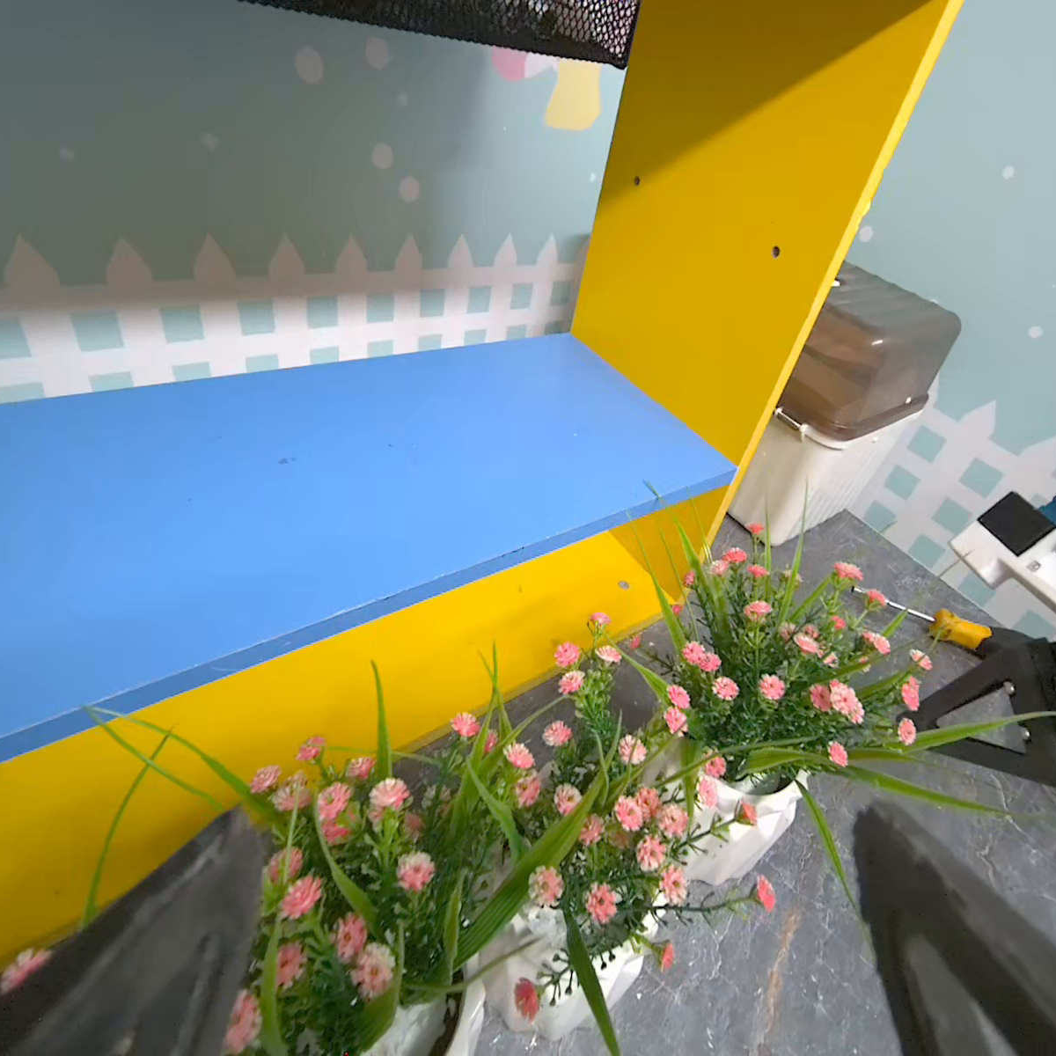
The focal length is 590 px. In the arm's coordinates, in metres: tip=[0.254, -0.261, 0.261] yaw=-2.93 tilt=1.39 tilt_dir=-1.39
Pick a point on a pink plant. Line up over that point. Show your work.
Pink plant: at (601, 899)
Spot straight below the gripper: (474, 1044)
Gap right in the image ≈ 0.037 m
Gap up in the image ≈ 0.036 m
Image right, in the arm's axes = (cos(yaw), sin(yaw)) = (cos(-2.93), sin(-2.93)) = (-0.978, -0.210)
Image up, in the arm's axes = (-sin(yaw), cos(yaw)) = (0.210, -0.978)
Move = gap right · image right + gap up · image up = 0.037 · (-0.978, -0.210) + 0.036 · (0.210, -0.978) = (-0.029, -0.043) m
Goal = tip + move = (0.254, -0.261) + (-0.029, -0.043) = (0.225, -0.304) m
Length of the move = √((-0.029)² + (-0.043)²) = 0.052 m
Lined up to begin with (within 0.02 m)? 0.052 ≥ 0.02, so no
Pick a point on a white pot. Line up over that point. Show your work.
White pot: at (777, 811)
Spot straight below the gripper: (474, 1044)
Gap right in the image ≈ 0.152 m
Gap up in the image ≈ 0.109 m
Image right, in the arm's axes = (cos(yaw), sin(yaw)) = (cos(-2.93), sin(-2.93)) = (-0.978, -0.210)
Image up, in the arm's axes = (-sin(yaw), cos(yaw)) = (0.210, -0.978)
Move = gap right · image right + gap up · image up = 0.152 · (-0.978, -0.210) + 0.109 · (0.210, -0.978) = (-0.126, -0.139) m
Goal = tip + move = (0.254, -0.261) + (-0.126, -0.139) = (0.128, -0.400) m
Length of the move = √((-0.126)² + (-0.139)²) = 0.188 m
Lined up to begin with (within 0.02 m)? 0.188 ≥ 0.02, so no
